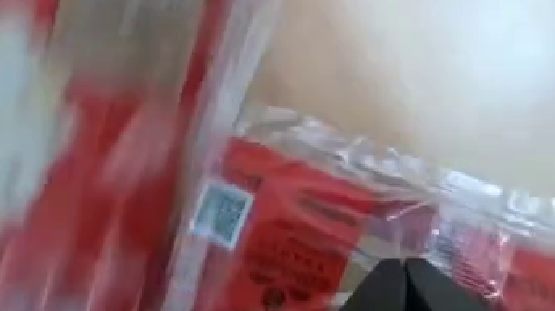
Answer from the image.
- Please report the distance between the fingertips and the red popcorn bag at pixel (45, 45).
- 9.3 cm
